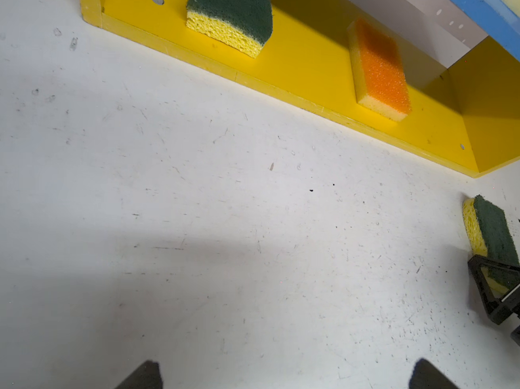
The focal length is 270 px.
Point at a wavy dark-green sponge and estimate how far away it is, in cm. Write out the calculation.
Pixel: (230, 16)
Endpoints: (186, 23), (272, 23)
Size in the image = 272 - 186 = 86 px
Actual size ≈ 7.3 cm
Distance = focal length * actual size / size in the image = 270 * 7.3 / 86 = 22.9 cm
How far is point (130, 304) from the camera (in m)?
0.153
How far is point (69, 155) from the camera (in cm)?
16.2
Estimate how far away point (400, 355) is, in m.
0.239
